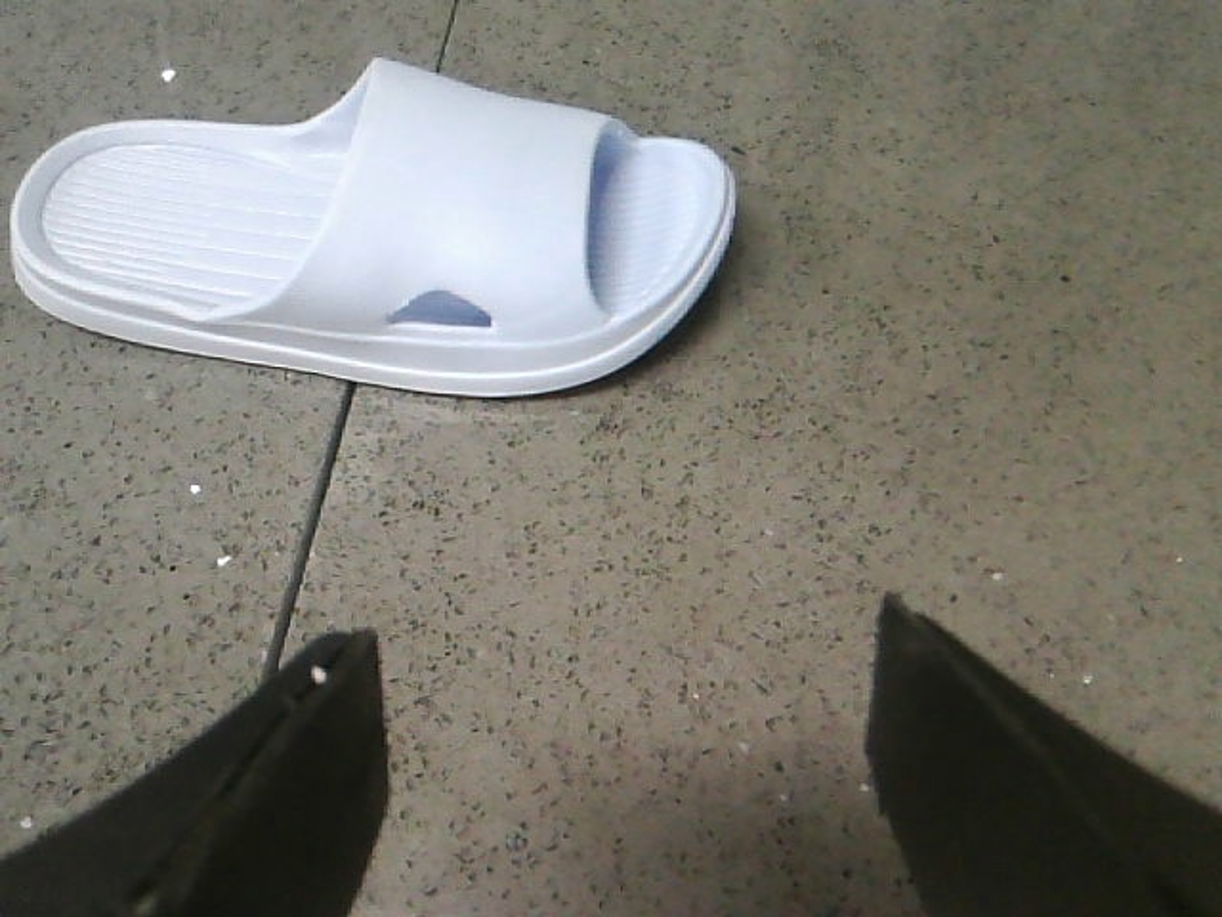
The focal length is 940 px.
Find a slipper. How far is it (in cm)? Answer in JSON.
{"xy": [447, 237], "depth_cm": 27.9}
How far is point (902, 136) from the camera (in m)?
0.36
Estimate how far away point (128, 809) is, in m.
0.08
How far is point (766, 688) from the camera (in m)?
0.25
